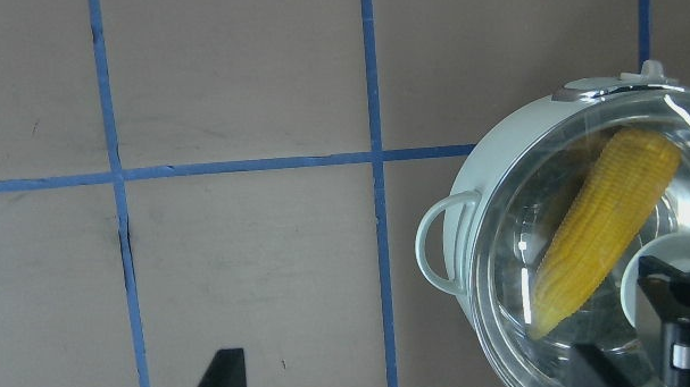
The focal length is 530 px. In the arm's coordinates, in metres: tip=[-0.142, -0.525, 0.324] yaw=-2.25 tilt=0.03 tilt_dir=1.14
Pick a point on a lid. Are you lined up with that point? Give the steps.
Lid: pixel (531, 201)
Spot straight below the gripper: (385, 192)
Error right in the picture ≈ 0.119 m
Error up in the picture ≈ -0.001 m
Picture right, in the arm's axes = (cos(yaw), sin(yaw)) = (cos(-2.25), sin(-2.25)) = (-0.628, -0.778)
Picture up, in the arm's axes = (-sin(yaw), cos(yaw)) = (0.778, -0.628)
Move = error right × picture right + error up × picture up = 0.119 × (-0.628, -0.778) + (-0.001) × (0.778, -0.628) = (-0.076, -0.092) m
New position = tip + move = (-0.142, -0.525) + (-0.076, -0.092) = (-0.218, -0.617) m
Distance to move = √((-0.076)² + (-0.092)²) = 0.119 m
Lined up (within 0.02 m)? 0.119 ≥ 0.02, so no
